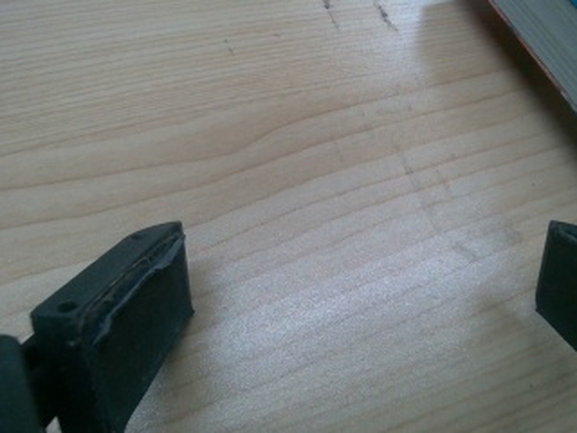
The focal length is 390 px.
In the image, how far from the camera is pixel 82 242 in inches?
4.50

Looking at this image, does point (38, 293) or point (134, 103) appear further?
point (134, 103)

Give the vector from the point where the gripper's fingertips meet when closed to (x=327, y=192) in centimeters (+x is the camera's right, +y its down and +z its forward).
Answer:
(-0.7, -1.5, 0.7)

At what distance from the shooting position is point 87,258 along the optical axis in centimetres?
11.2

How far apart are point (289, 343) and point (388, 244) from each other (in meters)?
0.039

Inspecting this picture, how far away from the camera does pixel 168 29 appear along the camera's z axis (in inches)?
5.98

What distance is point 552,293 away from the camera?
0.265ft

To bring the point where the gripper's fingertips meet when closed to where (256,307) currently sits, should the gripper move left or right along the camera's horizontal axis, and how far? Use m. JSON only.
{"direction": "left", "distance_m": 0.027}

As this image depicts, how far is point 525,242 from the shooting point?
0.110m

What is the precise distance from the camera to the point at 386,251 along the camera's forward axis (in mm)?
110

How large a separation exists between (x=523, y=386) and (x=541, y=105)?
0.321 ft

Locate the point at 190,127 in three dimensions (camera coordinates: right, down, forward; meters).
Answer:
(-0.032, -0.029, 0.131)

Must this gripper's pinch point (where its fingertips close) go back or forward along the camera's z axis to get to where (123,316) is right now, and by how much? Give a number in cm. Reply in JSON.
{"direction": "back", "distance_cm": 4.6}

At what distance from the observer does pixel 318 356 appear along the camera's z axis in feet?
0.324

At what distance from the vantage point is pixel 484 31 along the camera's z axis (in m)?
0.151

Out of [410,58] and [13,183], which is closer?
[13,183]

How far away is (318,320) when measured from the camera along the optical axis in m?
0.103

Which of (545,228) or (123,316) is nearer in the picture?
(123,316)

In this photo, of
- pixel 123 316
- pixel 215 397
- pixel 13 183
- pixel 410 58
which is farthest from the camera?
pixel 410 58

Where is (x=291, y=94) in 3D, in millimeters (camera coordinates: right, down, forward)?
(1, -42, 136)

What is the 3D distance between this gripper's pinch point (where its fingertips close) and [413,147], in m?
0.040

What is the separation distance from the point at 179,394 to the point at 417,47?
141 mm

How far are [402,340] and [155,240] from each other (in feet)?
0.214

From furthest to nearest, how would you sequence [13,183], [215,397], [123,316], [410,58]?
1. [410,58]
2. [13,183]
3. [215,397]
4. [123,316]

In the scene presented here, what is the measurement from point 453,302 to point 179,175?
0.289ft

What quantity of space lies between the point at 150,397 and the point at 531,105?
0.495 ft

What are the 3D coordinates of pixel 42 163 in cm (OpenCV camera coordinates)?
(-7.5, -1.6, 12.7)
